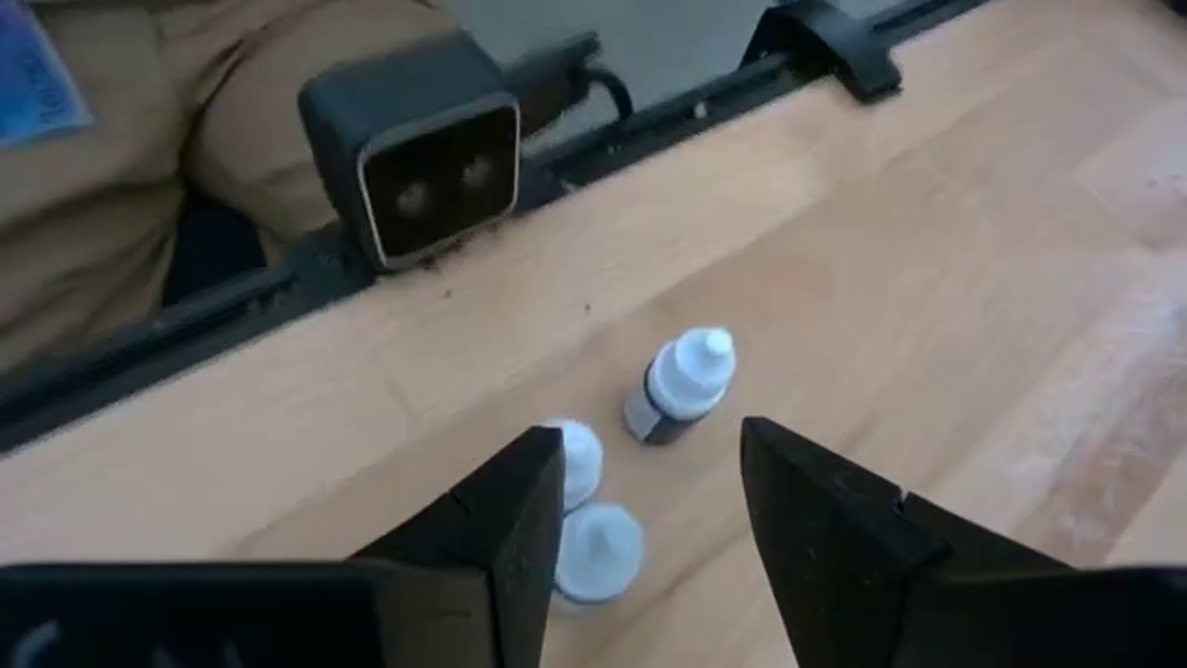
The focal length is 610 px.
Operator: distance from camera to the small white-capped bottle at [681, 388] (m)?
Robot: 0.137 metres.
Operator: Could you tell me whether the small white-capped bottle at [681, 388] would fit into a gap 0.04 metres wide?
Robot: Yes.
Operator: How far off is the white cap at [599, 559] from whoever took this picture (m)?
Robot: 0.109 metres.
